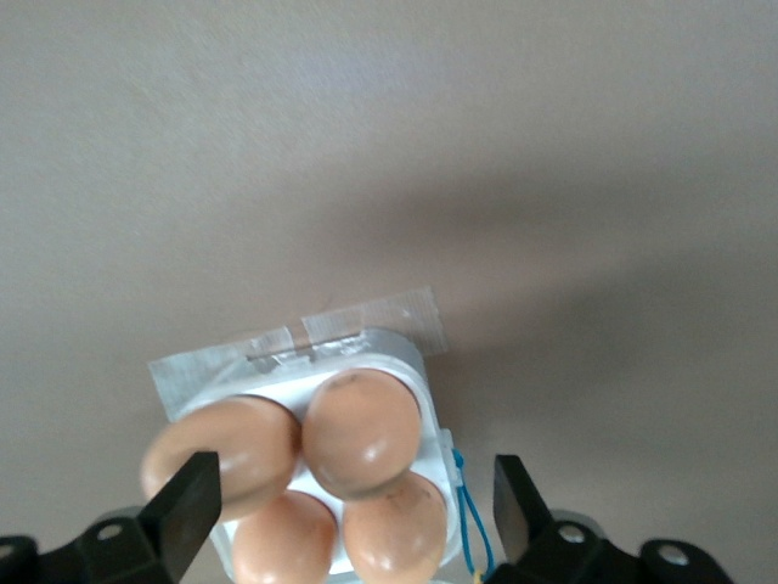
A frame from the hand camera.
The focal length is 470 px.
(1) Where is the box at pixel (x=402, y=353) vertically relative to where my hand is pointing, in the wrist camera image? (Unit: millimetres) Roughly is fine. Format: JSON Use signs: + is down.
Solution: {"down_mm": -34}
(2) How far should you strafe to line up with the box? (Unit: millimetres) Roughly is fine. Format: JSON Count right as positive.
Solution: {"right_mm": 15}
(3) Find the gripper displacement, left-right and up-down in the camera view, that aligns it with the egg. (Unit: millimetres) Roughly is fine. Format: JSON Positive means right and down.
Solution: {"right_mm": -42, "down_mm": -11}
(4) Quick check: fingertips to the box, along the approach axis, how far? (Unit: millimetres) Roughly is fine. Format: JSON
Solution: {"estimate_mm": 25}
